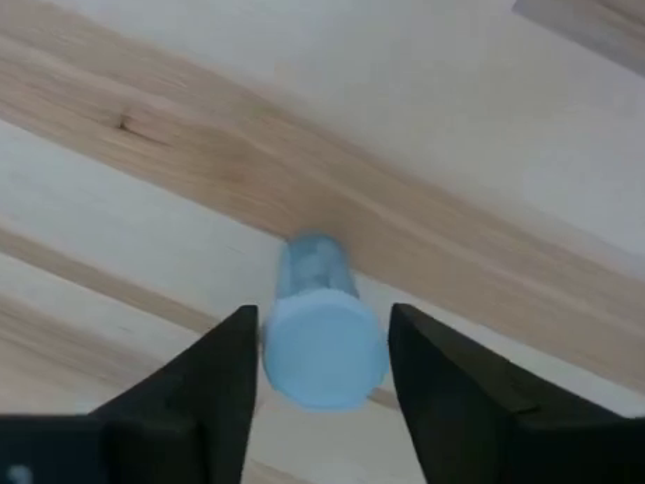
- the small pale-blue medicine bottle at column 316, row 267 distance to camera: 4.9 inches
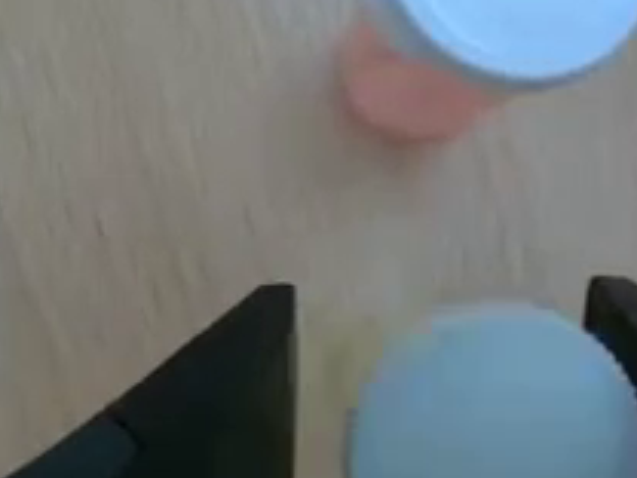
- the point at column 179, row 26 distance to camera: 5.9 inches
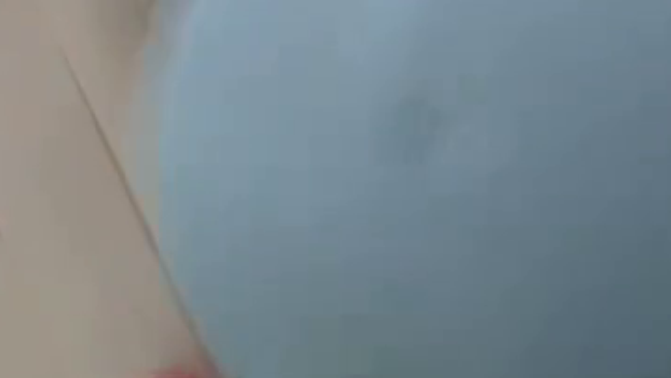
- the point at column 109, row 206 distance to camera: 5.8 inches
